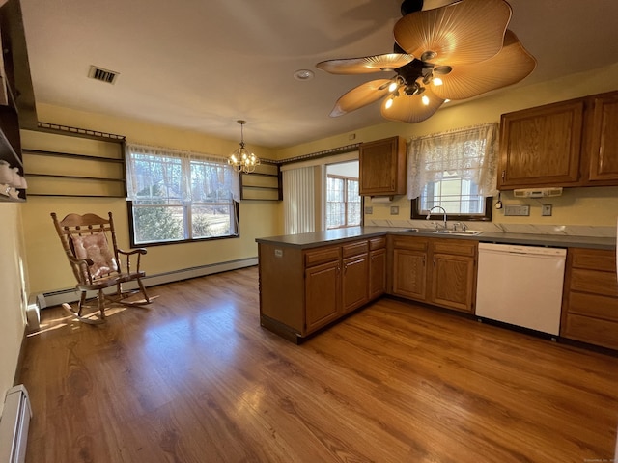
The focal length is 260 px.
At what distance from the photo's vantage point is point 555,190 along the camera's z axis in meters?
2.54

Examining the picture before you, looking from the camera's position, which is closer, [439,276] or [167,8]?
[167,8]

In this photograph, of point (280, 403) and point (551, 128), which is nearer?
point (280, 403)

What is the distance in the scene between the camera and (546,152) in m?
2.47

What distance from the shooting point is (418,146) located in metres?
3.55

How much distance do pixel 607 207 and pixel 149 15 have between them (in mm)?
4066

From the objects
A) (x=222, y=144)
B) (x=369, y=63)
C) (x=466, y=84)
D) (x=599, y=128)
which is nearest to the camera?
(x=369, y=63)

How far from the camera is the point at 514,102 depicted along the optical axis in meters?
2.85

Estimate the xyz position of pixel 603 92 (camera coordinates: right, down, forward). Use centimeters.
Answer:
(269, -127, 239)

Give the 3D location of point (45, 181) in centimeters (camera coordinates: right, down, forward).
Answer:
(-322, -61, 321)

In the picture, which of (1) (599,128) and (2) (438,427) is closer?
(2) (438,427)

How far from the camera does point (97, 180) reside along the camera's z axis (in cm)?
356

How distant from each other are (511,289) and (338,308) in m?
1.66

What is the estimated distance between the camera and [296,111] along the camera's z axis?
11.2 ft

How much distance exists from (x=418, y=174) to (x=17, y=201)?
3798mm

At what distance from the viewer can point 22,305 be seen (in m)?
2.47

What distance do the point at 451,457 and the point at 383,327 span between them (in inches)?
54.1

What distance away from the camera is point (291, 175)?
5.43 m

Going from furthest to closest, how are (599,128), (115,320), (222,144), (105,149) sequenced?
(222,144)
(105,149)
(115,320)
(599,128)

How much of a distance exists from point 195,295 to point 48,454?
2346 millimetres

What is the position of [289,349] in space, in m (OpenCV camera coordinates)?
(-0.17, 1.02, 2.26)

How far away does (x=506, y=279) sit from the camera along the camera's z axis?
2.52 meters

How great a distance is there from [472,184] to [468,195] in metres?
0.14
